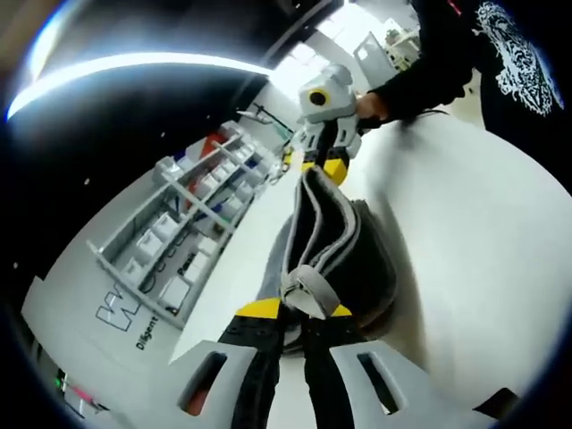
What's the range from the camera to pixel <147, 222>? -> roughly 2299 millimetres
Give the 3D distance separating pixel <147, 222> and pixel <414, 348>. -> roughly 3158 millimetres
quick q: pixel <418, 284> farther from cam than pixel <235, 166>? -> no
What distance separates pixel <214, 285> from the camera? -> roughly 753 millimetres
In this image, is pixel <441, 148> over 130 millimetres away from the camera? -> yes
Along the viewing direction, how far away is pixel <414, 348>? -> roughly 88 millimetres
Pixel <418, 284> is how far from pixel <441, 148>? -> roughly 184 millimetres
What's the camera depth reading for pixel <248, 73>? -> roughly 3796 millimetres
